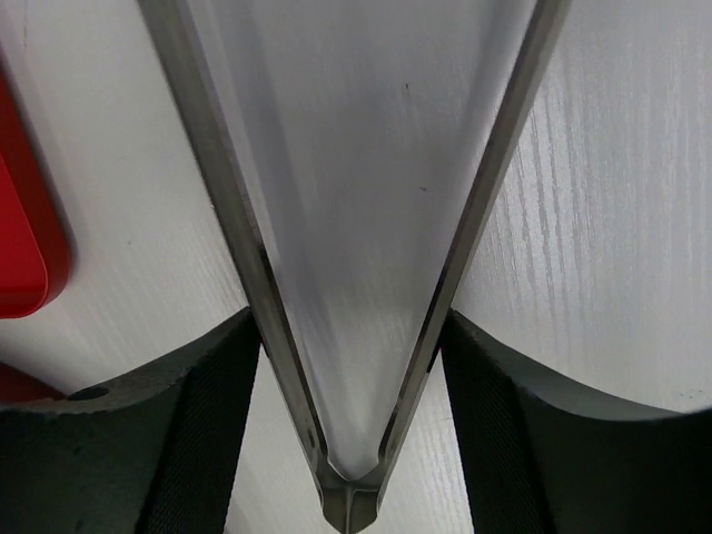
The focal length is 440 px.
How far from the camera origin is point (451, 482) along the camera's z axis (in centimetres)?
18.6

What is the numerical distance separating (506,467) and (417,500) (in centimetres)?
12.4

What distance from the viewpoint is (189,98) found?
5.17 inches

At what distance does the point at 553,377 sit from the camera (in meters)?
0.089

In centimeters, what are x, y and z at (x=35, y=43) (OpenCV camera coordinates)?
(-9.7, -6.7, 13.0)

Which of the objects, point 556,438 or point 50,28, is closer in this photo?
point 556,438

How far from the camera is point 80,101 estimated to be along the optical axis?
136 mm

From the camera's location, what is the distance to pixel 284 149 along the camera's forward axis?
13.6 cm

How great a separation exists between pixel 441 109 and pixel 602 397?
3.42 inches

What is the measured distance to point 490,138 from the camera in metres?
0.128

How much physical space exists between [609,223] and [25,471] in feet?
0.487

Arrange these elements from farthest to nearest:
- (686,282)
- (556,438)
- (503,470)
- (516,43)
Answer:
(686,282), (516,43), (503,470), (556,438)

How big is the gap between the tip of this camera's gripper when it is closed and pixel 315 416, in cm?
5.4

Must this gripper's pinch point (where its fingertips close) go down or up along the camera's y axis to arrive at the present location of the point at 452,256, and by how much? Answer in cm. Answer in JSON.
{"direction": "up", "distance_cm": 2.1}

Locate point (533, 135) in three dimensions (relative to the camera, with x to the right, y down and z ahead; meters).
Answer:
(0.051, -0.038, 0.126)

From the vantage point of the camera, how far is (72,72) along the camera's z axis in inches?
5.22

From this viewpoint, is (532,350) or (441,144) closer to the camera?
(441,144)

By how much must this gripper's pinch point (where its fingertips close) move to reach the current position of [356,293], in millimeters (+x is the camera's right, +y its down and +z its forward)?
(2, -9, 4)

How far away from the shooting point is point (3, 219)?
15.1 cm

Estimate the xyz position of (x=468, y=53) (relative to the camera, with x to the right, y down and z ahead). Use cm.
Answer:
(3.1, -5.9, 12.0)

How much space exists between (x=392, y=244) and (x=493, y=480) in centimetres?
7.6

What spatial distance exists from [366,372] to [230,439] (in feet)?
0.209

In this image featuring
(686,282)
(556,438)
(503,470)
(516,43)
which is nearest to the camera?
(556,438)

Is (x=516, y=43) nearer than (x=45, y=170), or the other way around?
(x=516, y=43)

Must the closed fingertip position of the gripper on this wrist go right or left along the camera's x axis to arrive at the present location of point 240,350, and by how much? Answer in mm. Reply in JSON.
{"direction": "left", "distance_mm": 30}

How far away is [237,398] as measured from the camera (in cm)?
12.0

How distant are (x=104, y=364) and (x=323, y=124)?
134 mm
